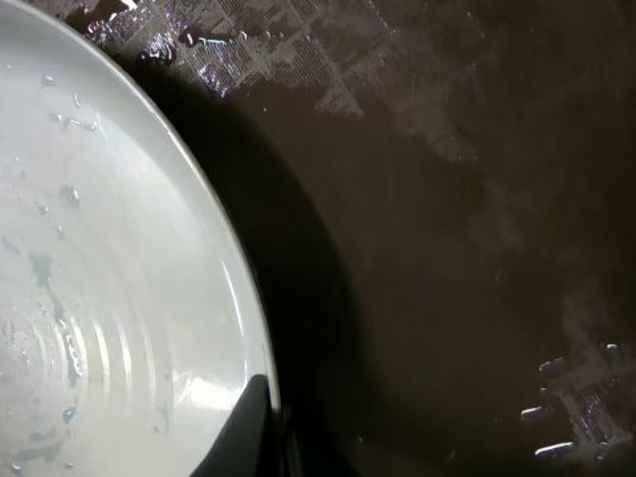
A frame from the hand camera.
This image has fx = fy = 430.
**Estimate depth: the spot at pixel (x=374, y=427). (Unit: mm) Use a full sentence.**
The depth of the spot at pixel (x=374, y=427) is 96 mm.

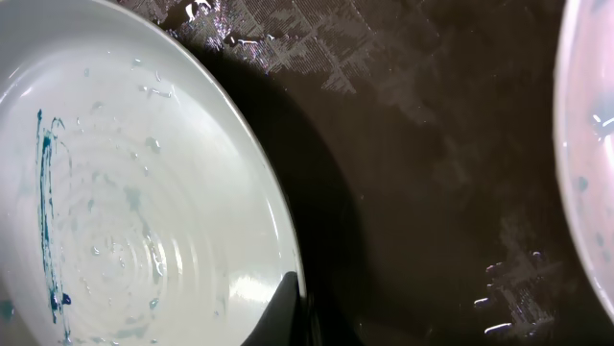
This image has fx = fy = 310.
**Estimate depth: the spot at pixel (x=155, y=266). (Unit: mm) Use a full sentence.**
The depth of the spot at pixel (x=155, y=266) is 116 mm.

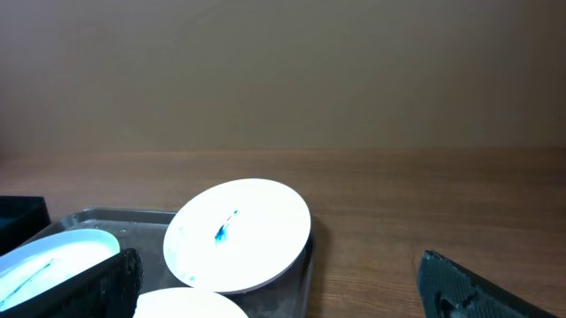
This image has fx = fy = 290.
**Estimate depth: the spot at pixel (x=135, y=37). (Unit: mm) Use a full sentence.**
The depth of the spot at pixel (x=135, y=37) is 593 mm.

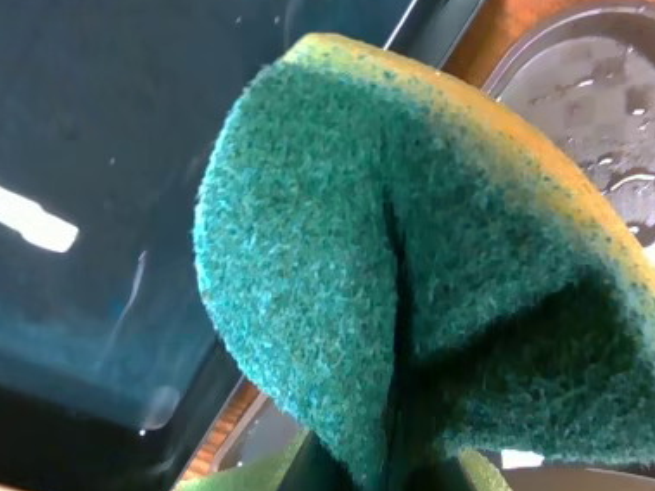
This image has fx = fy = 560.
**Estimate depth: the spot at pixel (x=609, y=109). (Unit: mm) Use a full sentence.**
The depth of the spot at pixel (x=609, y=109) is 207 mm.

